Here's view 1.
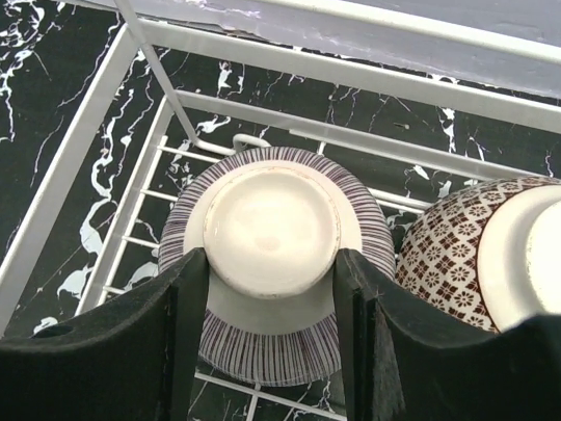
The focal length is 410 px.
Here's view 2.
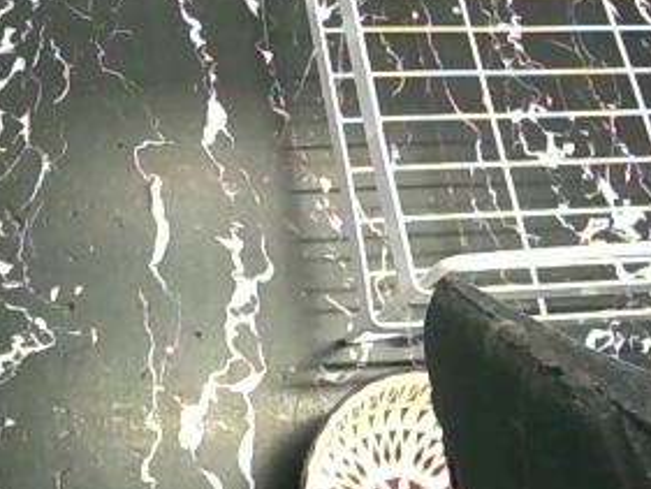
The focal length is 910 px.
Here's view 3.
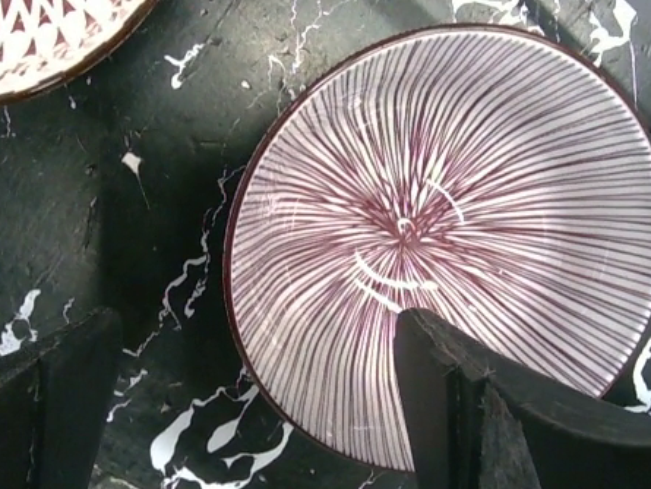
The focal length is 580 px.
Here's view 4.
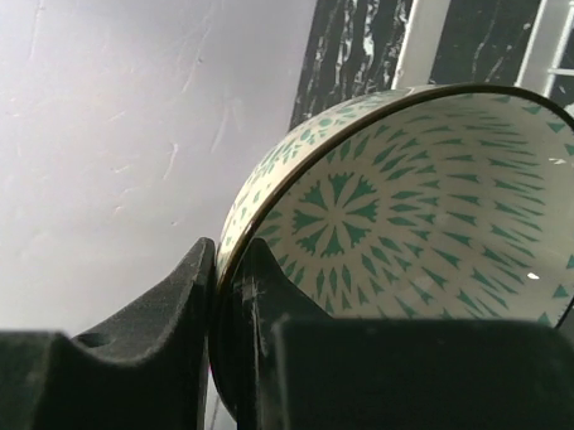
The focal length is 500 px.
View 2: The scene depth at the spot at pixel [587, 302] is 51.1 cm.
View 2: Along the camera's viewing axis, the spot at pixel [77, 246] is 44.4 cm out.
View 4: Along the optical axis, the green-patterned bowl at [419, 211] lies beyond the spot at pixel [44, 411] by 14.3 cm.
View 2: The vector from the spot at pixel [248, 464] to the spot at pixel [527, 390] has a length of 33.3 cm.
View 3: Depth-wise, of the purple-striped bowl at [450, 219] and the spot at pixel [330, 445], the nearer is the spot at pixel [330, 445].
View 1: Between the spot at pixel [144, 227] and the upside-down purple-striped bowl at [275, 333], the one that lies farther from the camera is the spot at pixel [144, 227].
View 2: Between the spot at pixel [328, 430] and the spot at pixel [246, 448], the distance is 6.2 cm.
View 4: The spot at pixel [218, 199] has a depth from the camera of 71.7 cm.
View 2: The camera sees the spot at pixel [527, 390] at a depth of 11.8 cm.
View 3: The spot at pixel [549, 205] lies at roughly 16.8 cm from the camera.
